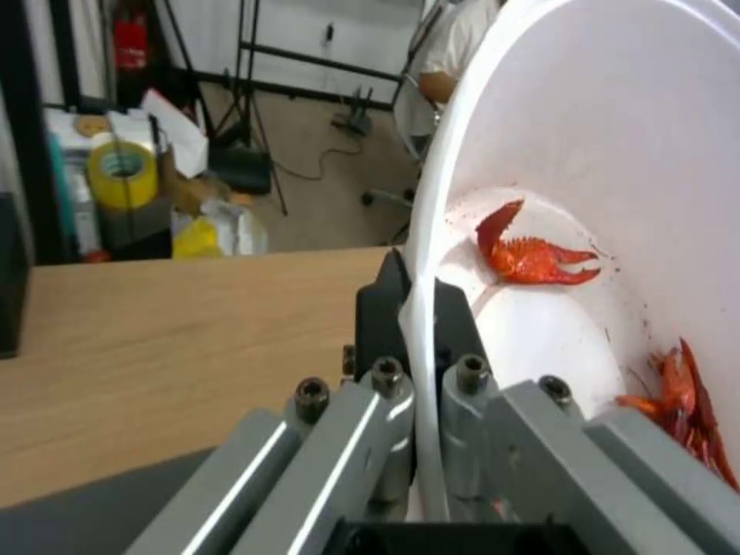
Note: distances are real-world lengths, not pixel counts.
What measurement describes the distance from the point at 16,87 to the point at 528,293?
0.679m

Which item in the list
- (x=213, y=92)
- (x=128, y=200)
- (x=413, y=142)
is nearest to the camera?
(x=128, y=200)

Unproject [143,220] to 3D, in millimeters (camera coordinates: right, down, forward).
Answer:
(-502, -96, 822)

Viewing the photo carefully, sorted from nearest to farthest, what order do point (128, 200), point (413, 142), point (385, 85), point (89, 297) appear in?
point (89, 297), point (128, 200), point (413, 142), point (385, 85)

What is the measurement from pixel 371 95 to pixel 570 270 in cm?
311.8

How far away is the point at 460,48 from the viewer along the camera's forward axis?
5.629ft

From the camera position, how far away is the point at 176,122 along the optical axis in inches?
65.08

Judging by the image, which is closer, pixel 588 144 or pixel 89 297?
pixel 588 144

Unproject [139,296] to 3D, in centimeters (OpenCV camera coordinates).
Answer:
(-34.5, 2.1, 55.3)

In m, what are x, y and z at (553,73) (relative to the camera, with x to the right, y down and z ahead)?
(0.087, -0.072, 0.175)

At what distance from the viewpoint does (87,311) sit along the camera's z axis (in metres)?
0.511

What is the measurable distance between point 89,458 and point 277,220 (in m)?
1.693

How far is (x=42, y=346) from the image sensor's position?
1.525ft

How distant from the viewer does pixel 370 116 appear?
3.193 metres

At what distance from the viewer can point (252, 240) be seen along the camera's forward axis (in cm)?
169.3

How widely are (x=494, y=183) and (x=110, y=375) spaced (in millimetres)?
500

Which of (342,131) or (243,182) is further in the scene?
(342,131)

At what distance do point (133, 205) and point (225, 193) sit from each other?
3.522ft

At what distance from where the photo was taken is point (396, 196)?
2477 mm

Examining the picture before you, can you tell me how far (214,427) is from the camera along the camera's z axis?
481 millimetres

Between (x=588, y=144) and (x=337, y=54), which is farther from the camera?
(x=337, y=54)

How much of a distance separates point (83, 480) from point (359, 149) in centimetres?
258.2

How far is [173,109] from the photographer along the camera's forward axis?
165.1 cm
